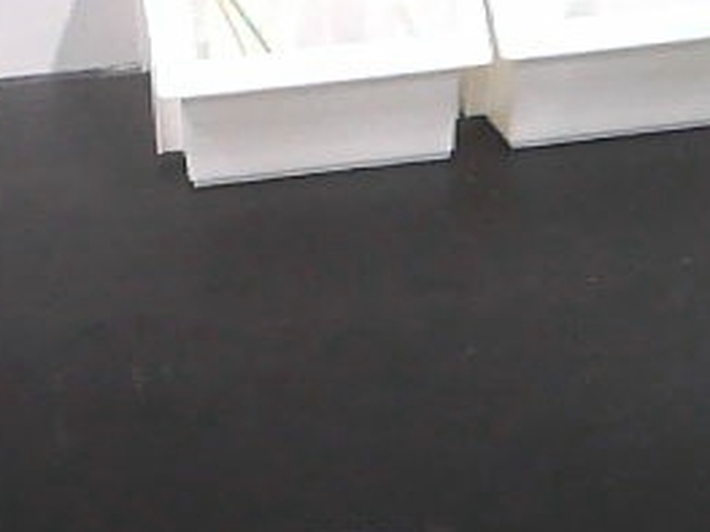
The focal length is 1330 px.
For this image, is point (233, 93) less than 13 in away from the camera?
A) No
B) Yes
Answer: A
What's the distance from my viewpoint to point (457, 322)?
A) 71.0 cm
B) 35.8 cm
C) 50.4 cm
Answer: C
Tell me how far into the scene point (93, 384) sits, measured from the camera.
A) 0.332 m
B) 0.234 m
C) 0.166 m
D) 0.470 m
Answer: D
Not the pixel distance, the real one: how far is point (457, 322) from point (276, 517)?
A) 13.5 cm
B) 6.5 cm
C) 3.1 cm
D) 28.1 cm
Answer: A
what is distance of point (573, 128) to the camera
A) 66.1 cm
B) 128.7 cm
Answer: A
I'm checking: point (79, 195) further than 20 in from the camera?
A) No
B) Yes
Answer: B
